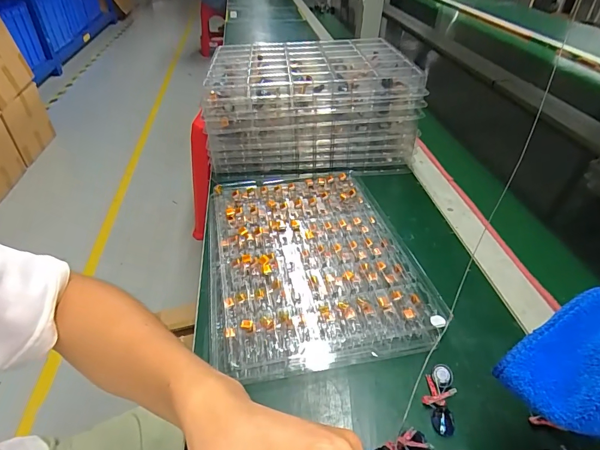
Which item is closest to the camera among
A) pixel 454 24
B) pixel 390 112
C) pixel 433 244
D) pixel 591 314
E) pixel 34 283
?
pixel 591 314

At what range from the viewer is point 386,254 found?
39.3 cm

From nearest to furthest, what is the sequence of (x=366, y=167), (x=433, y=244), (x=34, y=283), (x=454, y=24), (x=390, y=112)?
(x=34, y=283) → (x=433, y=244) → (x=390, y=112) → (x=366, y=167) → (x=454, y=24)

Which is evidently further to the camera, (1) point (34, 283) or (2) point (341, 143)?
(2) point (341, 143)

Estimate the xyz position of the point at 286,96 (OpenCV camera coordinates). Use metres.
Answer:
(-0.017, -0.169, 0.483)

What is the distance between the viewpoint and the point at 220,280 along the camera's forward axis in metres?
0.376

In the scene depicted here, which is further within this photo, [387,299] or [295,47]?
[295,47]

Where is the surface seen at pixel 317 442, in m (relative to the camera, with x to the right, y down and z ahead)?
(0.009, 0.110, 0.187)

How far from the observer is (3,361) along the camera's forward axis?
0.977 ft

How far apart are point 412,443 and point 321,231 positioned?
227 mm

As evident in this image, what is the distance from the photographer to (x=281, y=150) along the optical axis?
0.522 meters

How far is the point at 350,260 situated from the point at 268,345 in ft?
0.417

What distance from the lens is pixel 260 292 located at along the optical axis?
0.349m

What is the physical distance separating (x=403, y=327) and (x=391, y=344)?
20 millimetres

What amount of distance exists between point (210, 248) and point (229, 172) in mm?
164

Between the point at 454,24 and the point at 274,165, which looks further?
the point at 454,24

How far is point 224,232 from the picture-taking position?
0.423 m

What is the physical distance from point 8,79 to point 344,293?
7.396 feet

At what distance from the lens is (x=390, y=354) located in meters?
0.314

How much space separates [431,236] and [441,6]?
1948 mm

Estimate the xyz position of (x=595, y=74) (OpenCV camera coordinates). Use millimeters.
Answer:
(785, -401, 977)

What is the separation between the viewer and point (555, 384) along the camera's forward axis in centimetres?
20.2

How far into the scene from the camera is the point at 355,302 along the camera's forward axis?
13.53 inches
